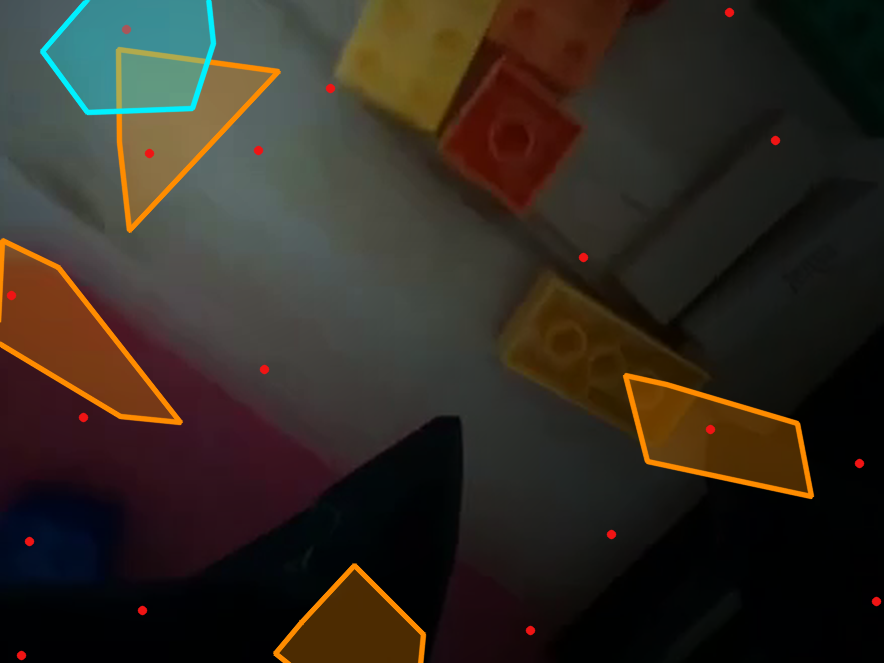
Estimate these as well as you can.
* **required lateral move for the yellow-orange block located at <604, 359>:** Right.
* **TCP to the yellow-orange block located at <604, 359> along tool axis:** 10 centimetres.
